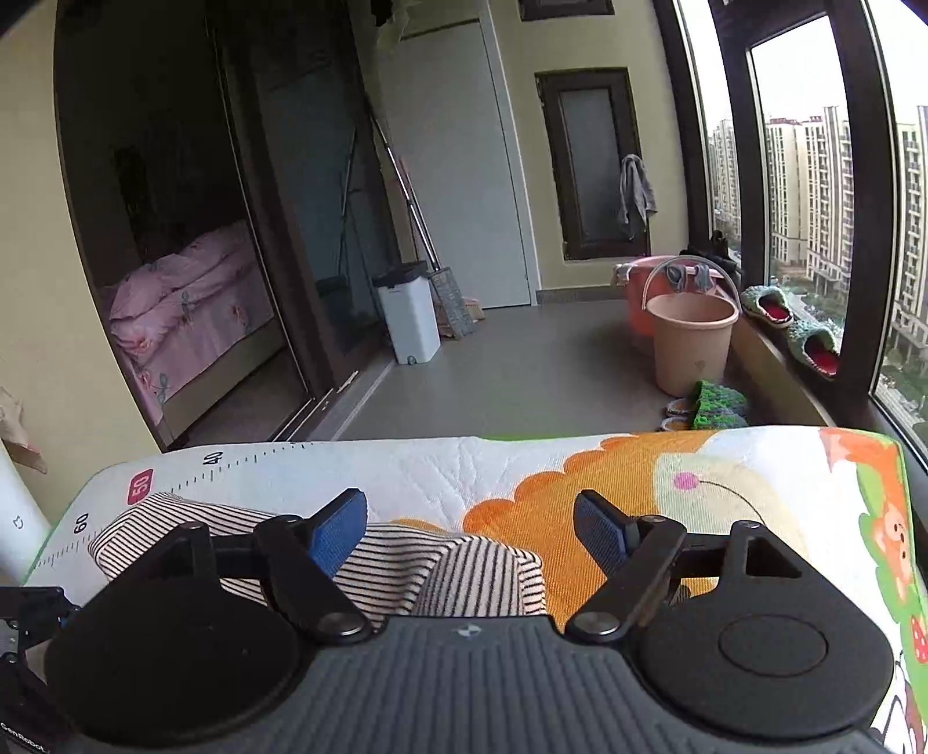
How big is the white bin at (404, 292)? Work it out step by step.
Actual span ≈ 39.9 cm
Edge pixels: (397, 268), (425, 361)
Apparent span = √((425 - 397)² + (361 - 268)²) = 97 px
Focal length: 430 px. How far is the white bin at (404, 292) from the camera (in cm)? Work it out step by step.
Depth = focal length · actual span / apparent span = 430 · 39.9 / 97 = 176.9 cm
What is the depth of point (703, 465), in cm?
26.6
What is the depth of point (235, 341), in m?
1.776
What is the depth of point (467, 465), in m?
0.316
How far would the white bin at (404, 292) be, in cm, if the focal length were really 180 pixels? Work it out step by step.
Depth = focal length · actual span / apparent span = 180 · 39.9 / 97 = 74.0 cm
